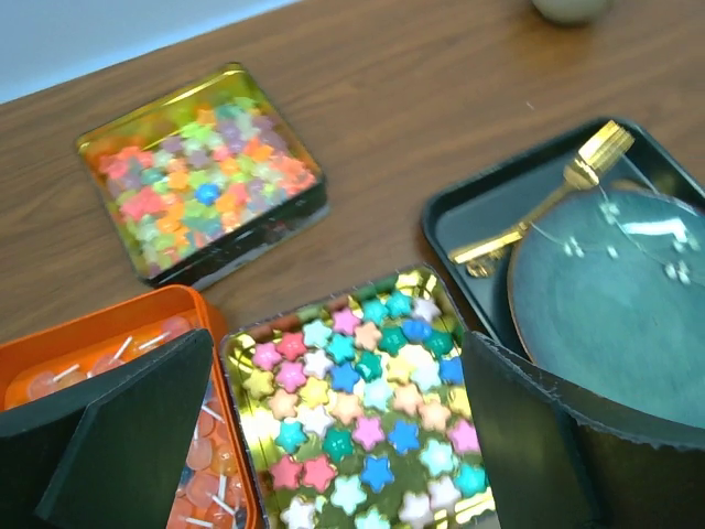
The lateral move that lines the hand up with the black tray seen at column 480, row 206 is 12.4 centimetres to the right.
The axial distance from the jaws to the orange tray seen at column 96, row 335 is 11.1 centimetres.
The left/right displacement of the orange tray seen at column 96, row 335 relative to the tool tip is 20.6 centimetres to the left.
